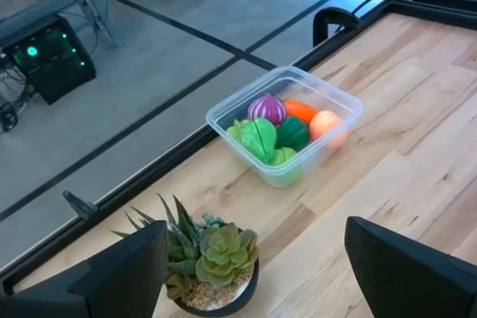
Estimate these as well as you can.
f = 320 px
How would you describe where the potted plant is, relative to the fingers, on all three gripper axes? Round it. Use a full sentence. My fingers reach the potted plant once I move 1 inch to the left, 5 inches down and 7 inches forward.
